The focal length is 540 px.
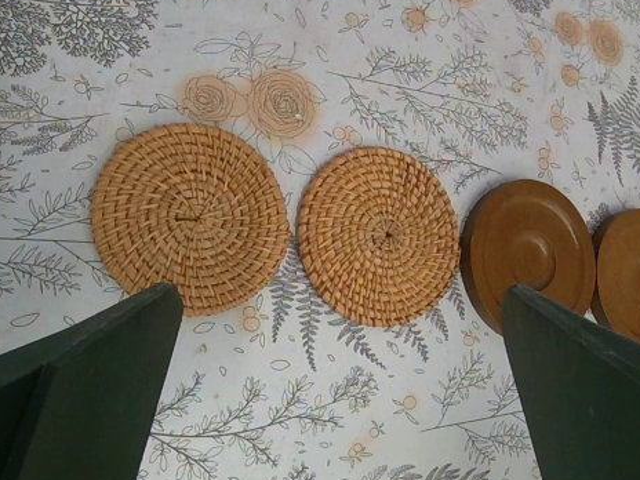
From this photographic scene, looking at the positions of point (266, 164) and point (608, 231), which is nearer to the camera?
point (266, 164)

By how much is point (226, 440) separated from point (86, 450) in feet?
0.60

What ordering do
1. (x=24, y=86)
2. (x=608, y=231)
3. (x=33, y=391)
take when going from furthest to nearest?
1. (x=608, y=231)
2. (x=24, y=86)
3. (x=33, y=391)

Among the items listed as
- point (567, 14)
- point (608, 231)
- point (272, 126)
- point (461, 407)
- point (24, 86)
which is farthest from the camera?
point (567, 14)

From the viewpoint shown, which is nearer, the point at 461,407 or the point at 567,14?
the point at 461,407

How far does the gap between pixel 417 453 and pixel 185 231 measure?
7.19 inches

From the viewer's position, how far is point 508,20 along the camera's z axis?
0.38m

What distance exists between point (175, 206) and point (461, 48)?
0.729ft

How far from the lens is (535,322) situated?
12.2cm

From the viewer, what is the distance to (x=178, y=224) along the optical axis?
272 millimetres

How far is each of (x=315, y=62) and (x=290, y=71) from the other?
0.68 inches

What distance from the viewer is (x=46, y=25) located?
26.7cm

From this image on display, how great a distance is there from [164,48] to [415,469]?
27.3cm

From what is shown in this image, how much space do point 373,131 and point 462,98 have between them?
7.6 cm

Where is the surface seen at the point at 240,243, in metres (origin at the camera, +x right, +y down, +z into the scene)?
(-0.041, 0.002, 0.283)

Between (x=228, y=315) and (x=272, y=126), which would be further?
(x=272, y=126)

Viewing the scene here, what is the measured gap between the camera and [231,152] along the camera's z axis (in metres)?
0.29

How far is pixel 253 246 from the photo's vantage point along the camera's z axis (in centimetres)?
28.5

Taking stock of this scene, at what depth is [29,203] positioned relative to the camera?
0.836ft

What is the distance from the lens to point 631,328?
1.227ft

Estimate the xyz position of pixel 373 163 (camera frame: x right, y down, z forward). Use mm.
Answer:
(32, -46, 318)

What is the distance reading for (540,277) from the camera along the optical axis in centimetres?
35.4

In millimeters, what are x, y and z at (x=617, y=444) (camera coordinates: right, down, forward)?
(49, 34, 85)
